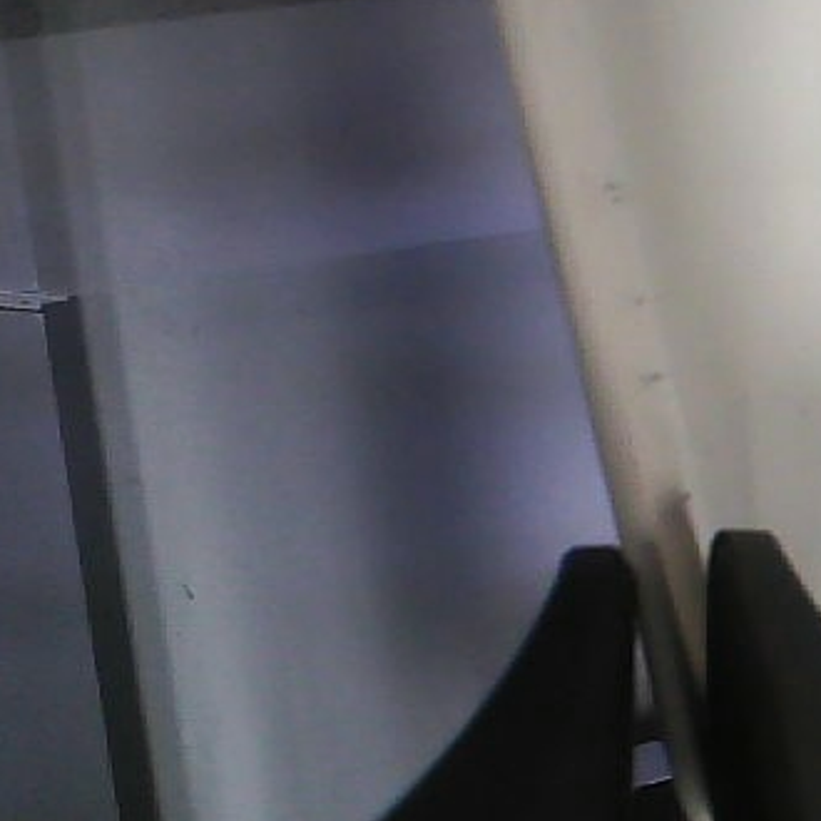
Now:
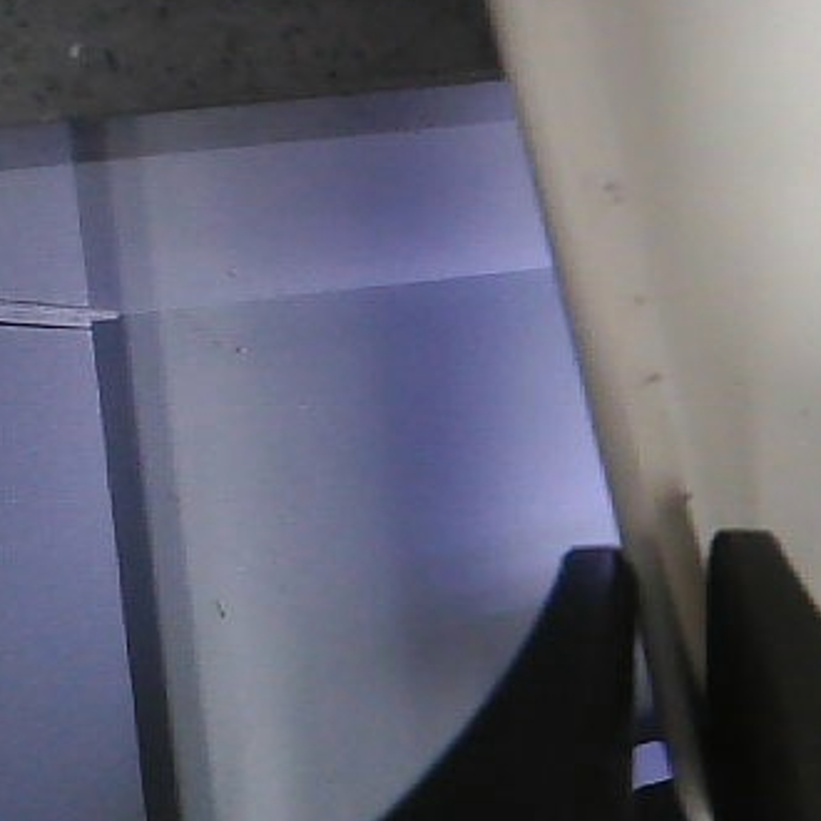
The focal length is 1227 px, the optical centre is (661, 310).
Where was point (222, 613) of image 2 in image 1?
[190, 596]
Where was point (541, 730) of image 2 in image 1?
on the gripper
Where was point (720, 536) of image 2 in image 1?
on the gripper
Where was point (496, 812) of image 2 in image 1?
on the gripper
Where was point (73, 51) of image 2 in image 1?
out of view
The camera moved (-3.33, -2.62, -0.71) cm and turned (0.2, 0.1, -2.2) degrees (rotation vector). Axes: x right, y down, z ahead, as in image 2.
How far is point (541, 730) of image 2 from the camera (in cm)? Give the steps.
Same point in image 1: it moves with the camera, so can't triangulate
Depth: about 8.2 cm
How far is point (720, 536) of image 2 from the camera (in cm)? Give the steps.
Same point in image 1: it moves with the camera, so can't triangulate
Depth: about 11.5 cm
